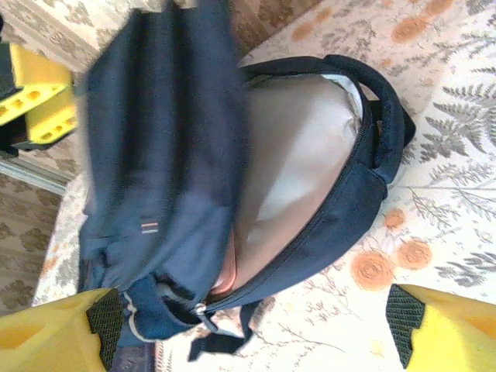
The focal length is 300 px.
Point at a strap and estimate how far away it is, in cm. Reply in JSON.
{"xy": [215, 342], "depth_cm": 35.3}
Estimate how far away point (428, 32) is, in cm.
36.0
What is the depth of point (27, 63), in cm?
21.1
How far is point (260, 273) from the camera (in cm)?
25.5
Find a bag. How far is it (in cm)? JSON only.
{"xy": [167, 92], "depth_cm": 21.4}
